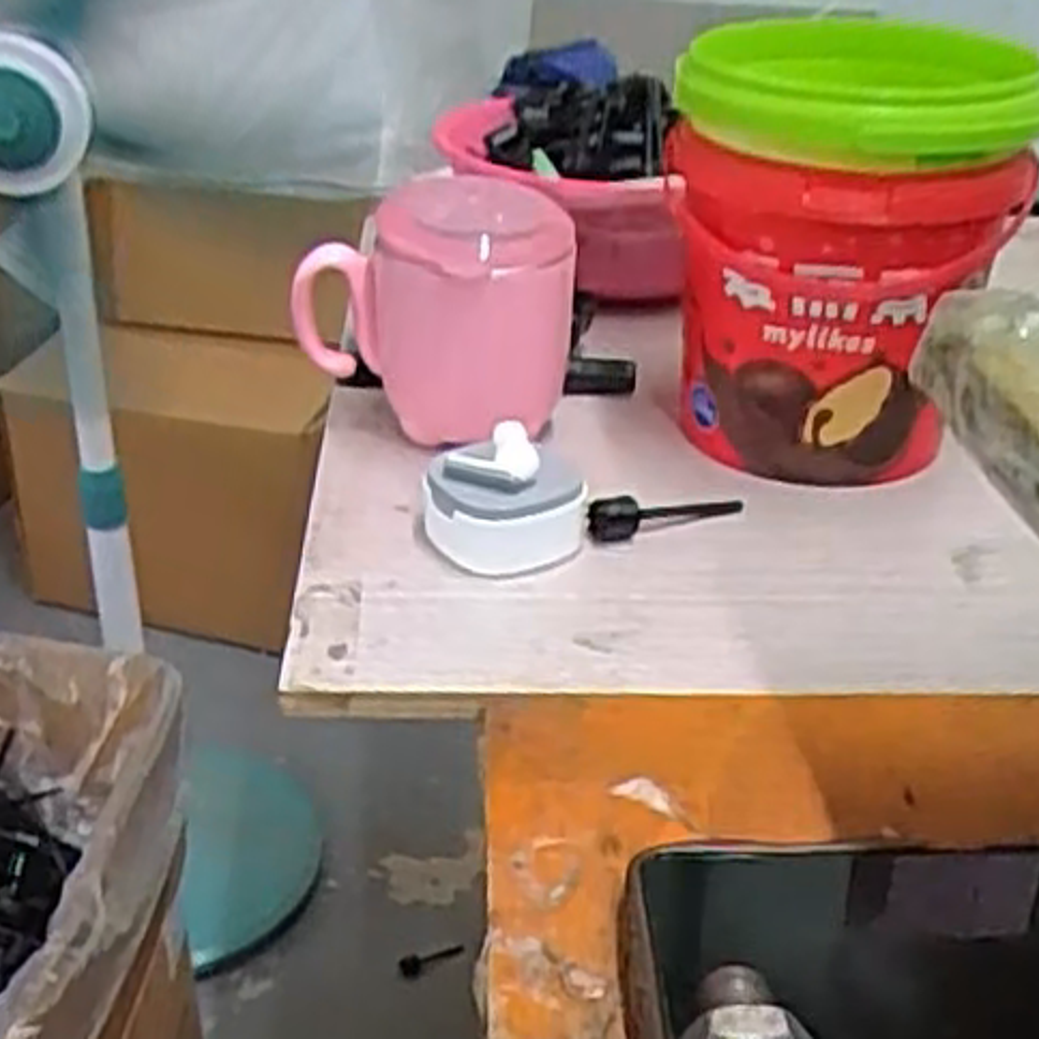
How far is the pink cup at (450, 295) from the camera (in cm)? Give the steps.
Opposite edges: (290, 310), (573, 310)
Real size ~ 11.7 cm
Size in pixels = 573 - 290 = 283 px
Focal length ~ 1410 px
Depth = focal length * real size / size in pixels = 1410 * 11.7 / 283 = 58.3 cm
